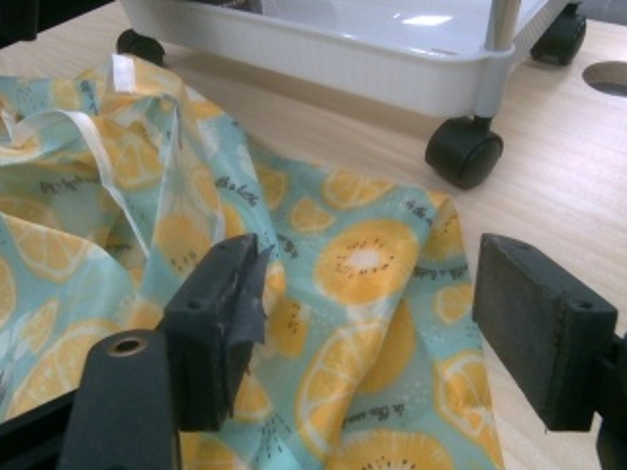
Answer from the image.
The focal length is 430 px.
**Question:** Tell me the distance between the camera and the spot at <192, 55>. Reply in plain English.
**Answer:** Depth: 397 mm.

**Question:** How far off is the spot at <598, 306> from whoever took this picture? Reply in plain English.
**Answer:** Close to 68 mm.

**Question:** Distance from the cloth located at <365, 294> to the spot at <192, 55>? Reply in plain English.
**Answer:** Best guess: 326 mm.

**Question:** Can you tell how far the cloth located at <365, 294> is from the camera? Reply in plain English.
**Answer:** That's 166 mm.

**Question:** Work out how far the spot at <369, 394> is from the spot at <598, 306>. Reply in plain English.
**Answer:** I'd say 109 mm.

